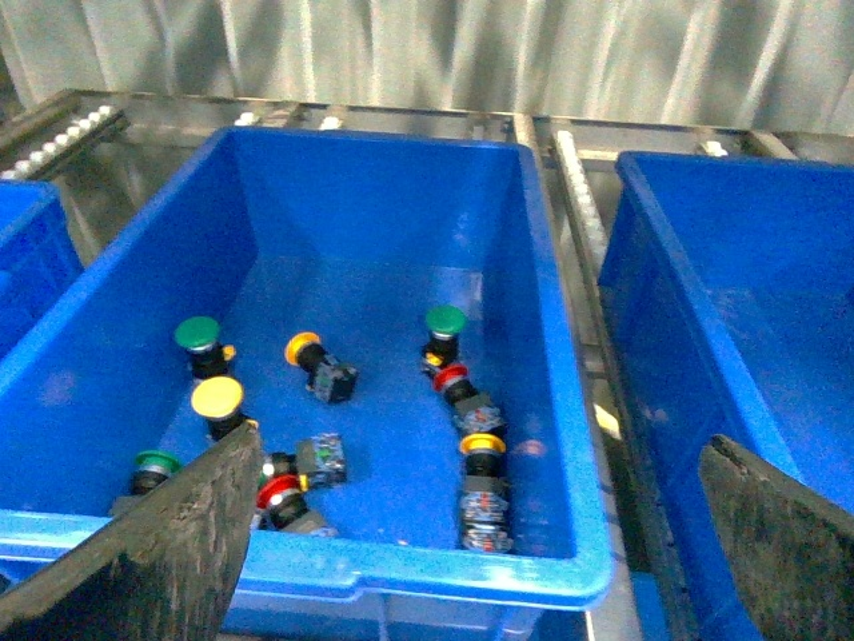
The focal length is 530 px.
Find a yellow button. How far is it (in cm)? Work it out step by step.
Location: (218, 394)
Edges: (191, 397), (242, 397)
Span in pixels = 242 - 191 = 51 px
Actual span: about 4.2 cm
Depth = focal length * actual span / span in pixels = 530 * 4.2 / 51 = 43.6 cm
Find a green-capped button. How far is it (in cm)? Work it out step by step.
Location: (196, 333)
Edges: (174, 337), (219, 326)
Span in pixels = sqrt((219 - 174)^2 + (337 - 326)^2) = 46 px
Actual span: about 4.1 cm
Depth = focal length * actual span / span in pixels = 530 * 4.1 / 46 = 47.2 cm
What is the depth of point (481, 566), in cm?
23.6
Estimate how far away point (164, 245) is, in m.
0.472
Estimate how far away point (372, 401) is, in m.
0.539
